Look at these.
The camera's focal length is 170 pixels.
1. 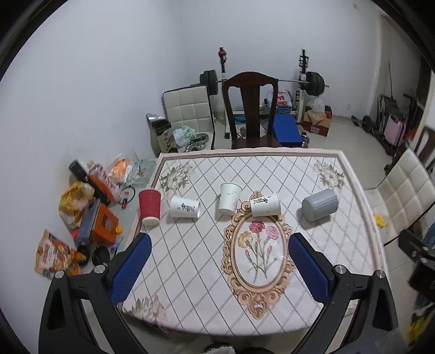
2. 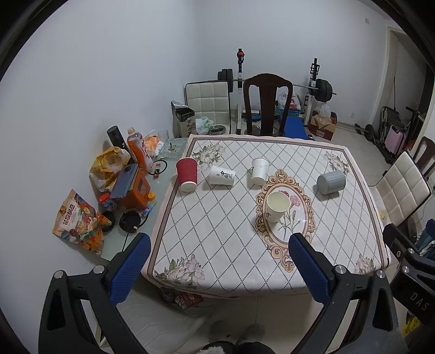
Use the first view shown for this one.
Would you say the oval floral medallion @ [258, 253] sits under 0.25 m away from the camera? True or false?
False.
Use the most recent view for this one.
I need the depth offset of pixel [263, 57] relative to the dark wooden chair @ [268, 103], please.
~0.464 m.
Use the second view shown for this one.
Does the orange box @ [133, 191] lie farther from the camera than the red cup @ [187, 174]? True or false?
False.
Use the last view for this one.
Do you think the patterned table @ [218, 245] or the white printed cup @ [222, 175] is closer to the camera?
The patterned table.
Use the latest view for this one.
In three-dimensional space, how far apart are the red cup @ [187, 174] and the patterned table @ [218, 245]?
~0.268 m.
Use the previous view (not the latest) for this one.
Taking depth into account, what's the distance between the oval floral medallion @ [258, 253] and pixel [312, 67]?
~2.381 m.
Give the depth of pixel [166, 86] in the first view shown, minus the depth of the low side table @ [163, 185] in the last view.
0.641 m.
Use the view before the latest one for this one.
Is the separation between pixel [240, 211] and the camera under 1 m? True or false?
True.
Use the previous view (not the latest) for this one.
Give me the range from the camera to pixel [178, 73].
~1.490 m.
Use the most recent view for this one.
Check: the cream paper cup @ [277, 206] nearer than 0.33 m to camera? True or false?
False.
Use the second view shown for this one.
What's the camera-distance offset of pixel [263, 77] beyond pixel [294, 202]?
~0.528 m.
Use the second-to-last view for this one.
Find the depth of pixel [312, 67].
~1.562 m.
